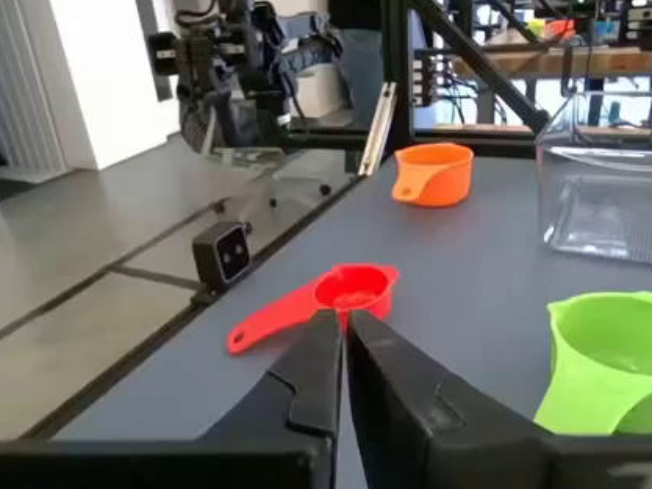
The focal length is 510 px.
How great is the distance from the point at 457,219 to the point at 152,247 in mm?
1811

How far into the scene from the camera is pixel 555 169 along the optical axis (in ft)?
1.442

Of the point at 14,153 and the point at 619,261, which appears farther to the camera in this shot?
the point at 14,153

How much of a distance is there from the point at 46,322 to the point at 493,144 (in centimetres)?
154.2

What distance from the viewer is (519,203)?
53.3 cm

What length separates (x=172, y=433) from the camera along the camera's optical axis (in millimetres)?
294

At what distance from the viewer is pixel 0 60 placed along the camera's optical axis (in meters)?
2.898

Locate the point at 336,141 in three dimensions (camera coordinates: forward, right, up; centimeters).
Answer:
(87.8, 1.8, 17.6)

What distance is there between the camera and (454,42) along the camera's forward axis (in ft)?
2.600

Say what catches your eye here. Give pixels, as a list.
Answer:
- red cup (330, 299)

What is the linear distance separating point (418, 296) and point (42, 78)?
128.25 inches

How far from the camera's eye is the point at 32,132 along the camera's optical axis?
10.097 ft

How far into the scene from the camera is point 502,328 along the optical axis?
0.351 metres

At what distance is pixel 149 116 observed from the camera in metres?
3.387

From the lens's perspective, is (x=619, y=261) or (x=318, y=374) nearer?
(x=318, y=374)

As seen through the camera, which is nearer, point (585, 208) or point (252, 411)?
point (252, 411)

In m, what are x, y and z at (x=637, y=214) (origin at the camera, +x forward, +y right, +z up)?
(0.426, 0.255, 0.024)

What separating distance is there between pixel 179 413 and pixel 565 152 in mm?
361
